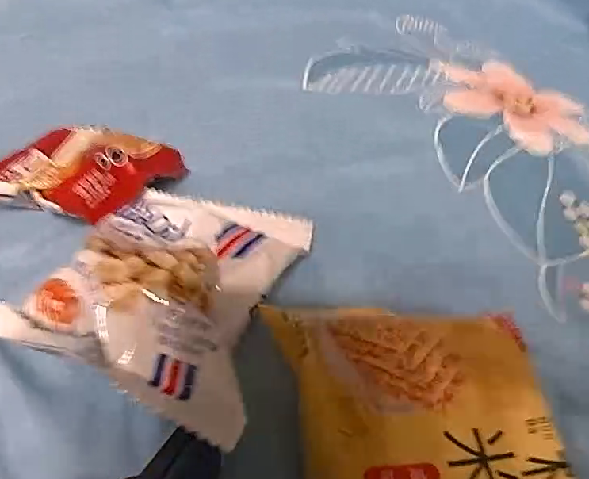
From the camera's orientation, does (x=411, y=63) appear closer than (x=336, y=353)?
No

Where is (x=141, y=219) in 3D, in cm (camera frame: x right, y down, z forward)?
(-4.9, -0.7, 14.8)

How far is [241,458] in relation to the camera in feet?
0.390

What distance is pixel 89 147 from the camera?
18.5 centimetres

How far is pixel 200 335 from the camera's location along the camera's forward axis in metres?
0.115

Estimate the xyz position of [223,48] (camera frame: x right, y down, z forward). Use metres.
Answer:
(-0.047, -0.114, 0.277)

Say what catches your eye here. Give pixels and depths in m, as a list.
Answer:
- red flat snack packet (78, 173): 0.171 m

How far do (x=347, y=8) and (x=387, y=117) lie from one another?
0.148 metres

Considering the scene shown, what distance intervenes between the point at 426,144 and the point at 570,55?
0.850ft

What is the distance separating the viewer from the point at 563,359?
14.5 cm

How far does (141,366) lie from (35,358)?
55mm

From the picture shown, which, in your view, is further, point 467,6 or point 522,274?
point 467,6

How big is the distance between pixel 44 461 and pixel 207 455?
0.056 metres

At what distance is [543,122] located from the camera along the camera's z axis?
0.848 feet

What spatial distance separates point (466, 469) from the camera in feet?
0.302

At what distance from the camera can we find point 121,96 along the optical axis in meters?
0.236

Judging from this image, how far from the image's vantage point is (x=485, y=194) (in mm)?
205
